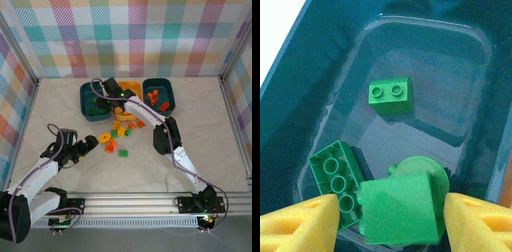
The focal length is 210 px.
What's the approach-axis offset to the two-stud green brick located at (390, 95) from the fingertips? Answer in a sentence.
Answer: The remaining forward travel before the fingers are even with the two-stud green brick located at (390, 95) is 3.5 inches.
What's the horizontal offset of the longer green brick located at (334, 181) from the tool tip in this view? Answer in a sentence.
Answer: The lateral offset of the longer green brick located at (334, 181) from the gripper fingertips is 1.7 inches left.
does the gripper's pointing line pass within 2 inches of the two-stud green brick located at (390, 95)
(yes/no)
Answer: Yes.
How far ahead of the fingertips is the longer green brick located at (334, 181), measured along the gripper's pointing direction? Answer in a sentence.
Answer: Ignoring sideways offset, the longer green brick located at (334, 181) is ahead of the fingertips along the gripper's pointing direction by 2.3 inches.
